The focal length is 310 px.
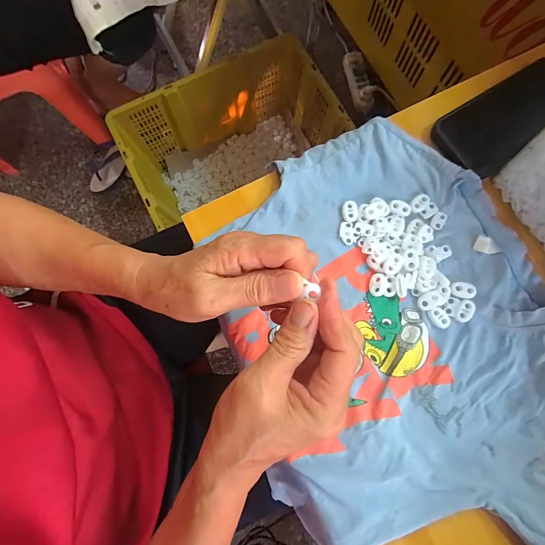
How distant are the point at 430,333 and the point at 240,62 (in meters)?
0.702

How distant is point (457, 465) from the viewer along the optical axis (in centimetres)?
27.1

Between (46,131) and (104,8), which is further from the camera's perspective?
(46,131)

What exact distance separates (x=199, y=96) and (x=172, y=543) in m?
0.809

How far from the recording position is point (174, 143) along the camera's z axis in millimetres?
824

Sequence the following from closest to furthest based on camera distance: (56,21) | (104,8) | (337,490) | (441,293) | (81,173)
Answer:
(337,490) < (441,293) < (104,8) < (56,21) < (81,173)

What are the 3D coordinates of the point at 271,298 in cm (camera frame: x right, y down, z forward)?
(-0.1, 1.6, 19.6)

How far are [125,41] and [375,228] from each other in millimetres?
540

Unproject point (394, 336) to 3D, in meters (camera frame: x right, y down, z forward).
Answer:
(0.119, 0.062, 0.297)

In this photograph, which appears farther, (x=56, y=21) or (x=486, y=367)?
(x=56, y=21)

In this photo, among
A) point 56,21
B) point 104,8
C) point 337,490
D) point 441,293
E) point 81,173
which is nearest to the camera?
point 337,490

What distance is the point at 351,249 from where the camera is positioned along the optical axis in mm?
314

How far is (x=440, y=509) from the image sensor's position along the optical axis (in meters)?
0.264

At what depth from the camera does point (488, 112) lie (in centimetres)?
44.0

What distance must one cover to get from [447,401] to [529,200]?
20.6cm

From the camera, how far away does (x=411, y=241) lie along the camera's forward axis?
30.4 centimetres

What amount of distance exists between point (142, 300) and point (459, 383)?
0.959ft

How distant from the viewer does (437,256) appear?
12.13 inches

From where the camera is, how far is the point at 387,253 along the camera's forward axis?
0.303 meters

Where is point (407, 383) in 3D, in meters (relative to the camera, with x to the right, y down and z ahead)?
(0.128, 0.104, 0.288)

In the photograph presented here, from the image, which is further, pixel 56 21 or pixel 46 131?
pixel 46 131

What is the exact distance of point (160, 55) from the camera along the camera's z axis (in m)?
0.937

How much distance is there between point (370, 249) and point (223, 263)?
0.170 m
